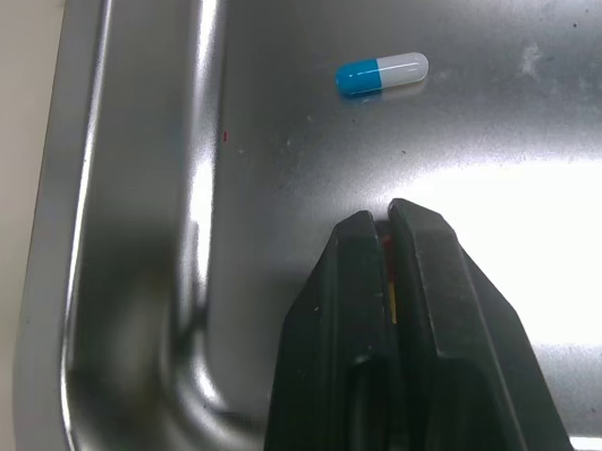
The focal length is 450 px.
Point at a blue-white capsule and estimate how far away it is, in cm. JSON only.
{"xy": [361, 77], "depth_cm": 10.6}
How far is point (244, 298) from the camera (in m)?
0.101
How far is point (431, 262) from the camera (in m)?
0.072
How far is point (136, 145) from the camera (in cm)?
10.2
